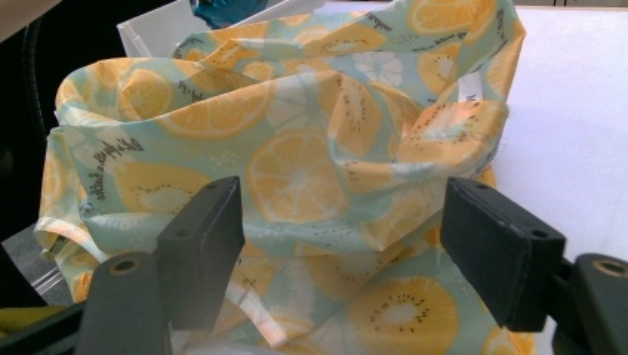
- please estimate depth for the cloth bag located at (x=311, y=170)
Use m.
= 0.142
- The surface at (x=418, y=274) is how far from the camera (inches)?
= 6.4
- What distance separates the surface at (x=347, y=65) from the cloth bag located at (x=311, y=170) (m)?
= 0.107
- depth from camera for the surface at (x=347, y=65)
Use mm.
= 217
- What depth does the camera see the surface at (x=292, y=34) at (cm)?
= 23.0
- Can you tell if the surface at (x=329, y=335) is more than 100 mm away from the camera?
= Yes.
